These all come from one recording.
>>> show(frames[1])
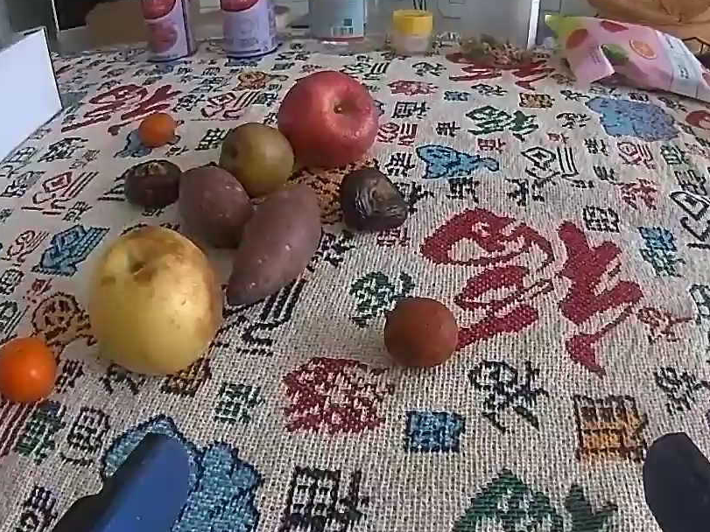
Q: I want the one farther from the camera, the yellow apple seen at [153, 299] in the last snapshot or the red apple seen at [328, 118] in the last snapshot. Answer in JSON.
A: {"result": "red apple"}
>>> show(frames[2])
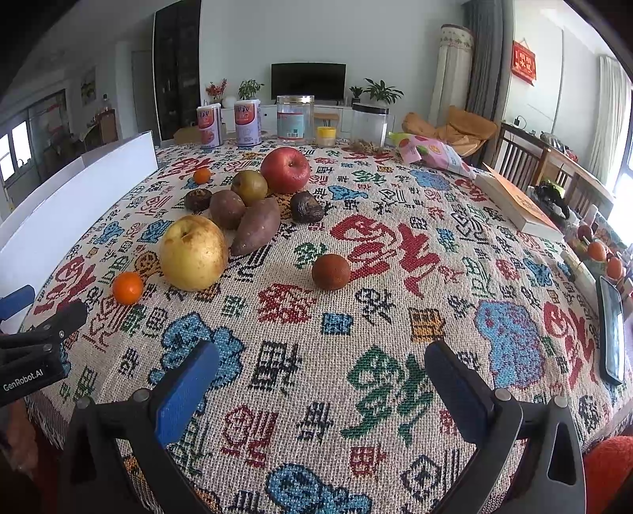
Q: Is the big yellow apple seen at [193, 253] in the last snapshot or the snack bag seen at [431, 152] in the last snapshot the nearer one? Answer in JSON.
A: {"result": "big yellow apple"}
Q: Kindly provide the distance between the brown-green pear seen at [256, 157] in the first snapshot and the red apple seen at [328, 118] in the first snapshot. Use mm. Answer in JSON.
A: {"result_mm": 53}
